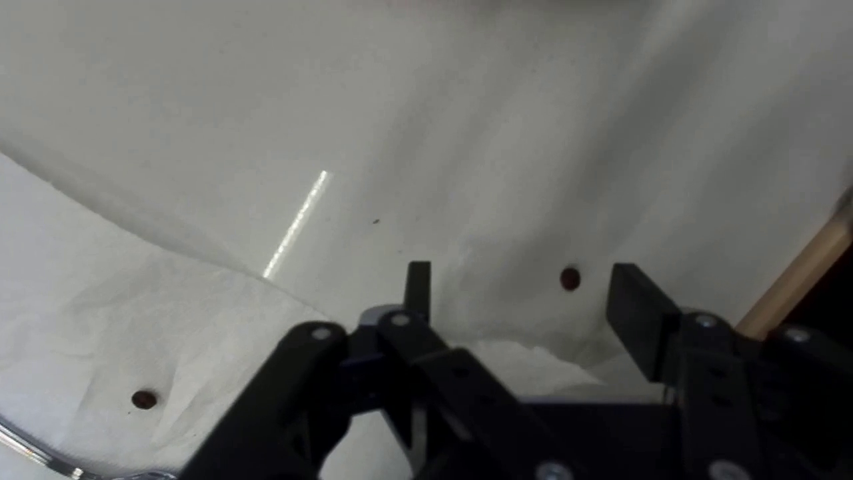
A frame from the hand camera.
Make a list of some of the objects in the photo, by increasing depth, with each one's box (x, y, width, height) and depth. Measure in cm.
white tissue paper: [0, 155, 596, 325], 19.5 cm
wooden stick: [736, 213, 117, 127], 20.3 cm

